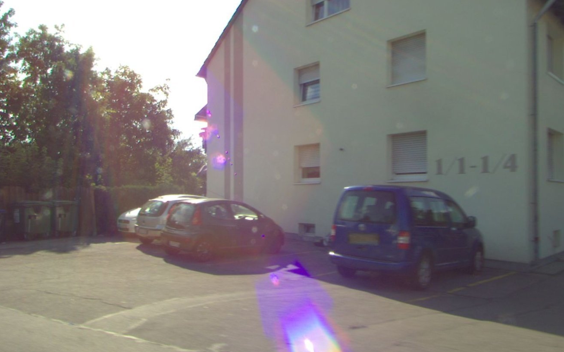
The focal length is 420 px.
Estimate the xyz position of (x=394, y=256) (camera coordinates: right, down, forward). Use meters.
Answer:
(1.92, 1.34, 7.52)

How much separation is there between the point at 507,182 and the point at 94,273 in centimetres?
959

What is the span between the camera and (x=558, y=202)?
12296 millimetres

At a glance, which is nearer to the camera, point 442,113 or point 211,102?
point 442,113

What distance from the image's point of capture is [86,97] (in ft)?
80.4

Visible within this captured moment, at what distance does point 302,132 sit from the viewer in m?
15.1

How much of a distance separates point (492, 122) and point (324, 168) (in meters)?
5.17

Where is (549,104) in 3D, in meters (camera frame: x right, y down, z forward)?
(6.93, -1.78, 11.87)

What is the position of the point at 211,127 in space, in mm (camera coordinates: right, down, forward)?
(-3130, -2081, 18623)

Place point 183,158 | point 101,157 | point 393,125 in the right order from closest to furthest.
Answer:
point 393,125 < point 101,157 < point 183,158

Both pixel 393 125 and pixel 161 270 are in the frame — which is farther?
pixel 393 125

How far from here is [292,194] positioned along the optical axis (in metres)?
15.3

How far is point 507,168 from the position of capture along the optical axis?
10.7 meters

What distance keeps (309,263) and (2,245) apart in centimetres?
952

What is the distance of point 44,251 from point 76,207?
414cm

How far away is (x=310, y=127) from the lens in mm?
14832

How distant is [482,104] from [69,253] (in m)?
11.3

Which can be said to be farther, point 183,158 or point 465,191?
point 183,158

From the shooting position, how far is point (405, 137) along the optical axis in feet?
41.8

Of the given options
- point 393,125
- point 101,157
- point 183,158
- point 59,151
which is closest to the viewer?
point 393,125

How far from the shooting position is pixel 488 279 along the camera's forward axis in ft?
31.3

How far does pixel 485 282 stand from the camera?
9.25 meters

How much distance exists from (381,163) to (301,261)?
13.2 feet
